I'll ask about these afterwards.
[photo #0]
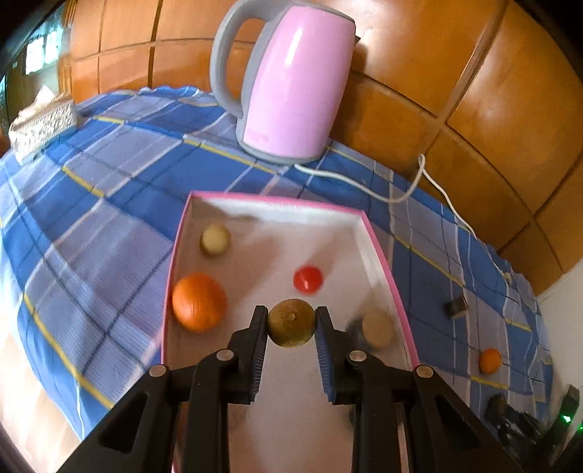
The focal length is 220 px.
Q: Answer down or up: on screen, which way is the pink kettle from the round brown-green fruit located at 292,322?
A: Up
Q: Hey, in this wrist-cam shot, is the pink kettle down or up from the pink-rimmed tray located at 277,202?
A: Up
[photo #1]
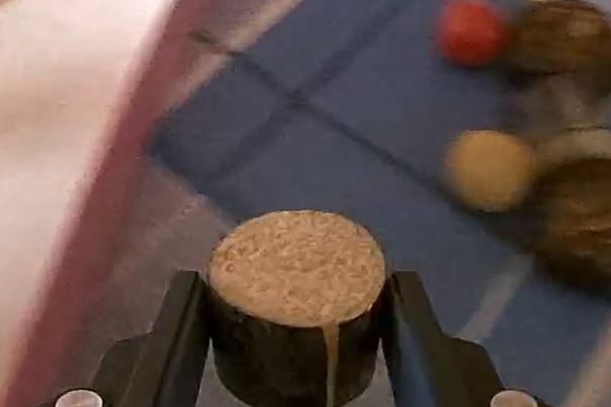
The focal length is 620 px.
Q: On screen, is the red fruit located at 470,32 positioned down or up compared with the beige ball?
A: Up
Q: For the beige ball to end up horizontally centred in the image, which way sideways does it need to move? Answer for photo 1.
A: Left
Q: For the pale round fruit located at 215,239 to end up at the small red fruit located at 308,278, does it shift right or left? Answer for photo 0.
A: Right
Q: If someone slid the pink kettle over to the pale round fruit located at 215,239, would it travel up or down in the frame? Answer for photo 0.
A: Down
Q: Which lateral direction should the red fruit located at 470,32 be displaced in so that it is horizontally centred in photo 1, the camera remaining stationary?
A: Left
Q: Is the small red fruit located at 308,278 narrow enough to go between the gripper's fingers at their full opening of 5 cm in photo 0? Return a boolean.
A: True
